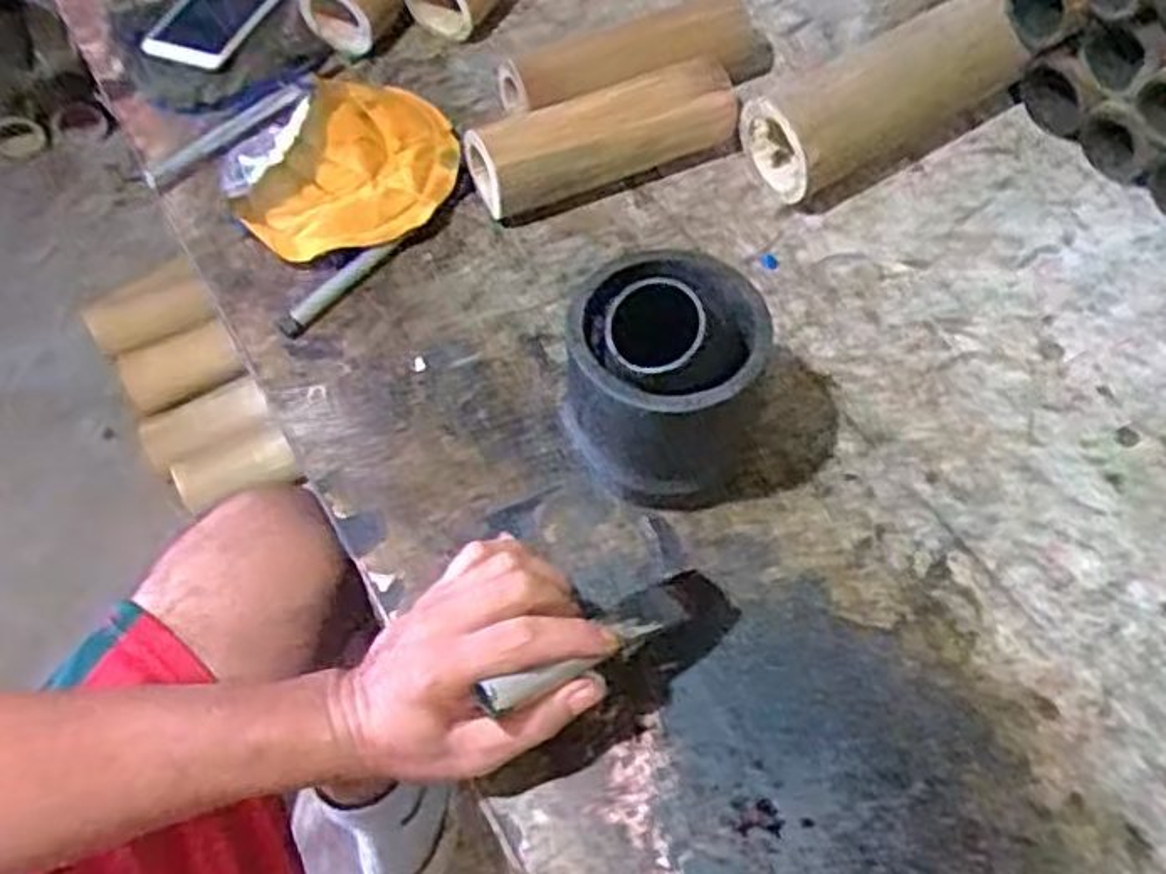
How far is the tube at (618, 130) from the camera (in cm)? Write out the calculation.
Opposite edges: (473, 181), (735, 95)
Physical size ≈ 18.4 cm
Apparent size = √((735 − 473)² + (181 − 95)²) = 276 px
Focal length ≈ 1020 px
Depth = focal length × physical size / apparent size = 1020 × 18.4 / 276 = 68.0 cm
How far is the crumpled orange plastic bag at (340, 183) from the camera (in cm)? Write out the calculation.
Opposite edges: (220, 170), (460, 170)
Physical size ≈ 16.1 cm
Apparent size = 460 − 220 = 240 px
Depth = focal length × physical size / apparent size = 1020 × 16.1 / 240 = 68.4 cm
